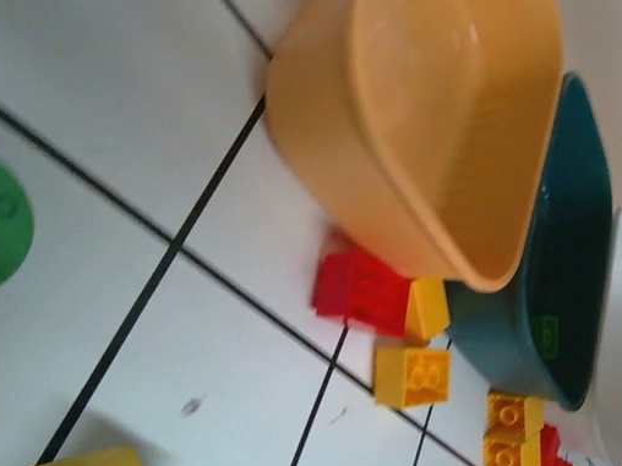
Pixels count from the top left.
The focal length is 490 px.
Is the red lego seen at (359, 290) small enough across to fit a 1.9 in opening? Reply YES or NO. YES.
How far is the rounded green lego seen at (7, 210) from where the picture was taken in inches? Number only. 4.4
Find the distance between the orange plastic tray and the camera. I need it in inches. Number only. 11.8
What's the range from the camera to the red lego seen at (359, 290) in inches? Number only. 9.0
